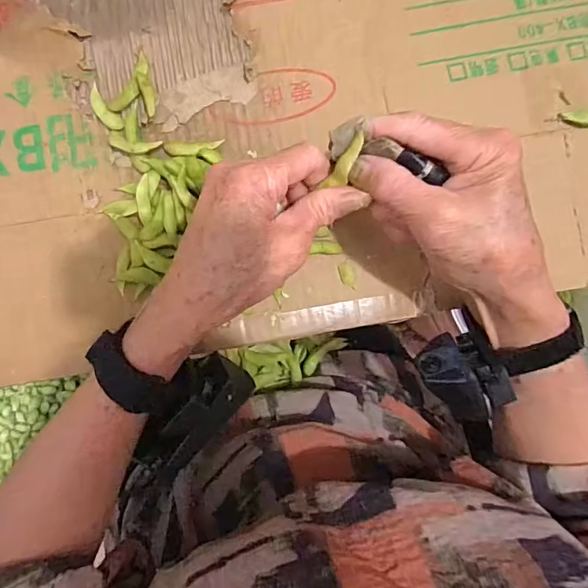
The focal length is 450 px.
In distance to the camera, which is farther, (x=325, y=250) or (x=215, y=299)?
(x=325, y=250)

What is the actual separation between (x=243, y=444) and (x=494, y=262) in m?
0.263

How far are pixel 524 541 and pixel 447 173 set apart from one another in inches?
7.90

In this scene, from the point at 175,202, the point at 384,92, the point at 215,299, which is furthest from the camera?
the point at 384,92

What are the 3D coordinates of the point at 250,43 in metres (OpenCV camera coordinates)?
(-0.035, -0.197, 0.333)

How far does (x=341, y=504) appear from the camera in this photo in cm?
31.9

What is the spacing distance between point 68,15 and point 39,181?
13.4 cm

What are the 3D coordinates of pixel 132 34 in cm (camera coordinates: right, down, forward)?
(-12.8, -20.5, 32.2)

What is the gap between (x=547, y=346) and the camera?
303 millimetres

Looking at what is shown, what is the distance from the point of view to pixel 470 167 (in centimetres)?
24.9

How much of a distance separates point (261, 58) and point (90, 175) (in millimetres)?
161

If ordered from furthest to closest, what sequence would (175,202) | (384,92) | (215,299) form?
(384,92) > (175,202) > (215,299)

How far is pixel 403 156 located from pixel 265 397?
277mm

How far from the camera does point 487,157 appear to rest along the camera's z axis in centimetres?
24.4

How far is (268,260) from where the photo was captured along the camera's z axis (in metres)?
0.243

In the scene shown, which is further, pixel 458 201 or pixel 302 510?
pixel 302 510

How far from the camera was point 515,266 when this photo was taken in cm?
25.4

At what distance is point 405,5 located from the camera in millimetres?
342

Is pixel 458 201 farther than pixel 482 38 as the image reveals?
No

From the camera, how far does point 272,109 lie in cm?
33.5

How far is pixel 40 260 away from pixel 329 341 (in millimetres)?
297

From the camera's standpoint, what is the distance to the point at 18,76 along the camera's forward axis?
30.9 cm

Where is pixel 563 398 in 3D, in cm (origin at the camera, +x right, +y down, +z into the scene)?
(16.3, 6.1, 31.7)
